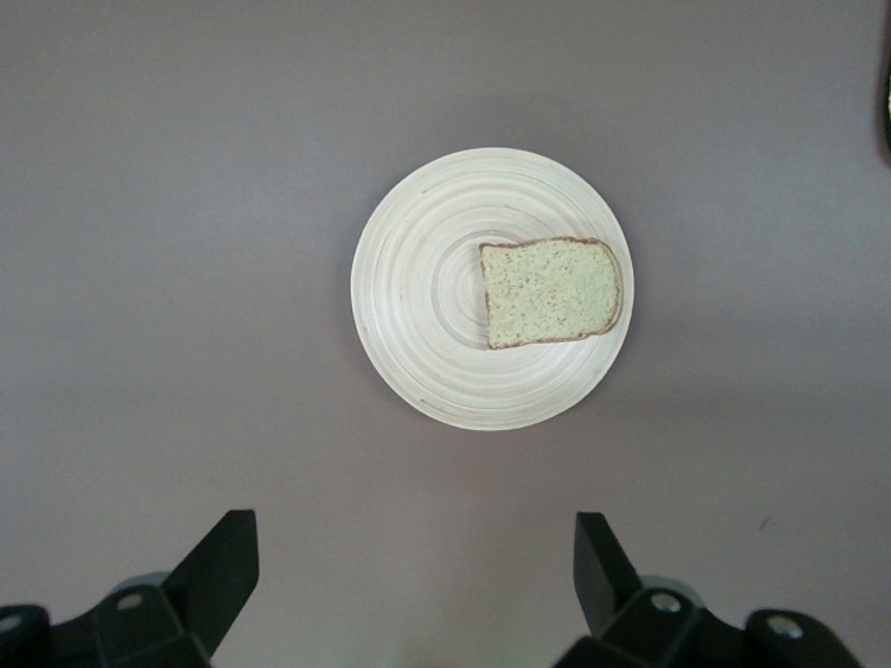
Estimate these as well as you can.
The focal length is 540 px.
dist the bread located at (552, 288) to the plate located at (415, 281) (cm)?
Answer: 15.2
narrower than 20cm, the plate located at (415, 281)?
Answer: no
Can you estimate how wide the bread located at (552, 288) actually is (cm)?
Answer: 14.1
